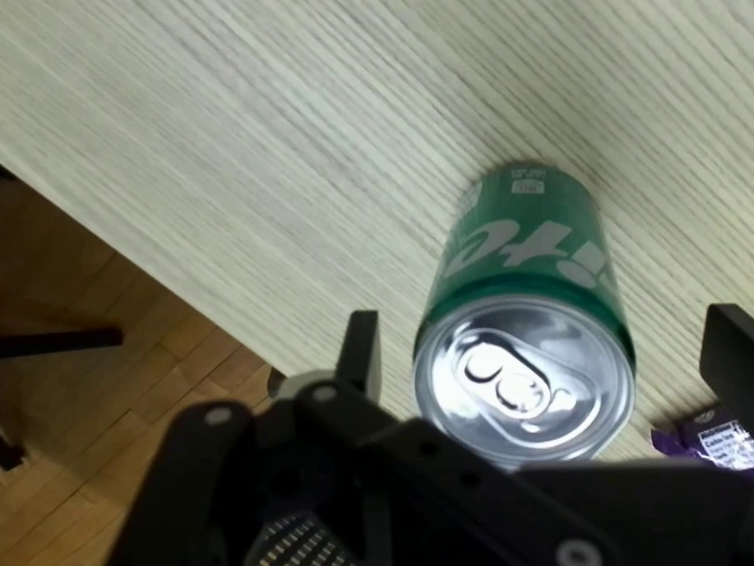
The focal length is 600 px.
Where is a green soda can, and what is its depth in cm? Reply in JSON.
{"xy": [524, 357], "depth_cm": 14.3}
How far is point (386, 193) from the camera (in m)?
0.24
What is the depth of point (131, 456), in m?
1.39
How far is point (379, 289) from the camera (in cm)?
26.0
